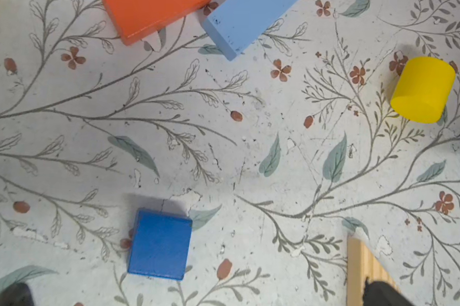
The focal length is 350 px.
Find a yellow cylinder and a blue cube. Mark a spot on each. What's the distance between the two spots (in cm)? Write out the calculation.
Yellow cylinder: pixel (426, 79), depth ≈ 22.2 cm
Blue cube: pixel (160, 241), depth ≈ 18.3 cm
Difference in the image plane ≈ 18.5 cm
Depth difference = 22.2 − 18.3 = 3.9 cm
Distance = √(difference in the image plane² + depth difference²) = √(18.5² + 3.9²) = 18.9 cm
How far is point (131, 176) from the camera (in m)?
0.199
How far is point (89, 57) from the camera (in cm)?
20.2
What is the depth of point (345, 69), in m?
0.240
